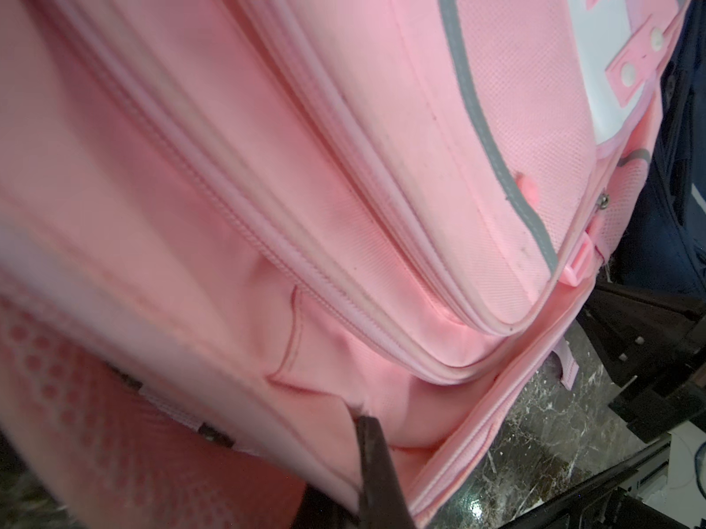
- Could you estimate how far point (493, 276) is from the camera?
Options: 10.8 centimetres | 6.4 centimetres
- 10.8 centimetres
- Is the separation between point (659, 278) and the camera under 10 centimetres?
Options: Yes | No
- No
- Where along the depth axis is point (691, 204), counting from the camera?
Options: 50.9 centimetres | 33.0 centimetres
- 33.0 centimetres
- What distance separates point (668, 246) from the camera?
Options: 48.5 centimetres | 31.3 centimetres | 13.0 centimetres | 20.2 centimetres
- 31.3 centimetres
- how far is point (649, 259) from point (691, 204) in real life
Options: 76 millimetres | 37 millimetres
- 76 millimetres
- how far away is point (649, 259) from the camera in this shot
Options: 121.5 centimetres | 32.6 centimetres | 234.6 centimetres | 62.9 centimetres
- 32.6 centimetres
